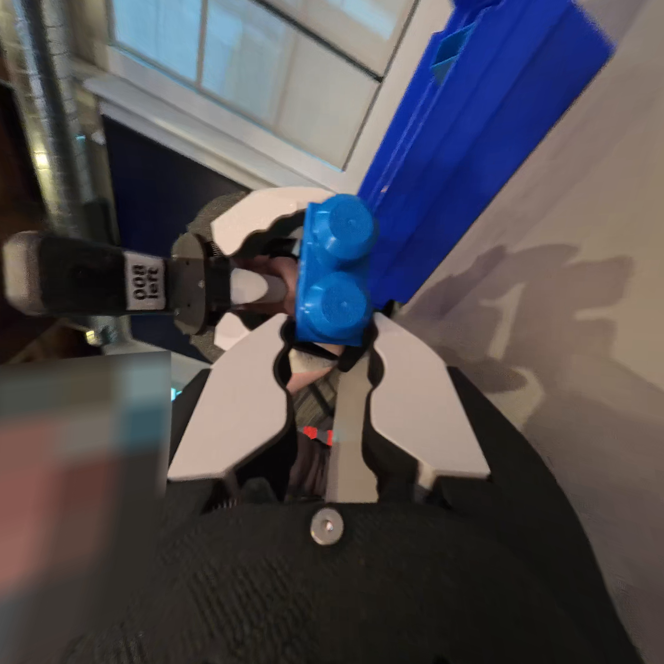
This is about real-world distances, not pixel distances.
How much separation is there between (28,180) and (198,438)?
4.033 meters

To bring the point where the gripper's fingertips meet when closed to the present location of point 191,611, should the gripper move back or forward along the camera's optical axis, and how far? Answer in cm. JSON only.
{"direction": "back", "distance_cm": 10.4}

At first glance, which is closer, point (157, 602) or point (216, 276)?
point (157, 602)

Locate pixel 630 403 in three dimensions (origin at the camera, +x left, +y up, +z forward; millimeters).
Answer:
(-132, -31, 123)

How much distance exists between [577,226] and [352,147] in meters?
2.803

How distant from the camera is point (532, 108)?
22.5 centimetres

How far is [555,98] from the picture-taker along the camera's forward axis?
220 millimetres

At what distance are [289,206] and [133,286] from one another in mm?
124

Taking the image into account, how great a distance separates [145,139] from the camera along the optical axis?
1.229 metres

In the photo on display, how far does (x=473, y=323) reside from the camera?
0.771 feet

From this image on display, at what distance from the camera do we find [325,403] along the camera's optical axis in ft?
7.787

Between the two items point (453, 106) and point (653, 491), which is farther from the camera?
point (453, 106)

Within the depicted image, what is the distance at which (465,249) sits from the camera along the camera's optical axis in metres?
0.287

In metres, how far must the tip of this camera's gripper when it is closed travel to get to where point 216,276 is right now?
0.095

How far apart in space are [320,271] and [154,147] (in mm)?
1597

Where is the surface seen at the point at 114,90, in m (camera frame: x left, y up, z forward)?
(1.684, 1.871, 2.158)

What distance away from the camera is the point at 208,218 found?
0.183m

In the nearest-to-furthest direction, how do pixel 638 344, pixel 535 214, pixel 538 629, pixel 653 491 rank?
1. pixel 538 629
2. pixel 653 491
3. pixel 638 344
4. pixel 535 214

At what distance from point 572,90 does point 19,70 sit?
9.718 feet

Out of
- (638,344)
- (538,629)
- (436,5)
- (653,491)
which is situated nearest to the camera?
(538,629)

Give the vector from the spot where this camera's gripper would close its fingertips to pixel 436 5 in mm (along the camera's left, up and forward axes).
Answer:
(-699, 2163, 1707)

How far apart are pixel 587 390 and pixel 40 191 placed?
4.185m

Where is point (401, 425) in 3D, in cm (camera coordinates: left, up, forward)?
(-1.8, -2.5, 7.4)

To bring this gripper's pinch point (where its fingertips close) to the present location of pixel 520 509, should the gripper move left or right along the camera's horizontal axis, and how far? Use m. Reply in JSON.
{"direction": "right", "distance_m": 0.040}

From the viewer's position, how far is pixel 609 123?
184 mm

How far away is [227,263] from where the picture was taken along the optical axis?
0.193m

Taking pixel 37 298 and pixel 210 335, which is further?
pixel 210 335
